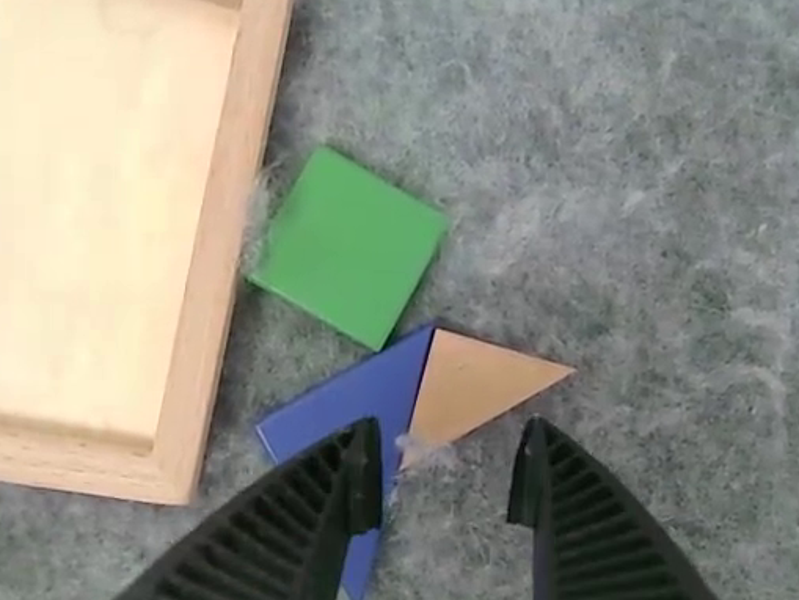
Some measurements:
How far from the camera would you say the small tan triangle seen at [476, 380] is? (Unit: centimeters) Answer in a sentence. From the viewpoint of this photo, the small tan triangle seen at [476, 380] is 16.6 cm away.
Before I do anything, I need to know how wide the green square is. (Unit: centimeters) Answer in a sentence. Width-wise, the green square comes in at 3.6 cm.
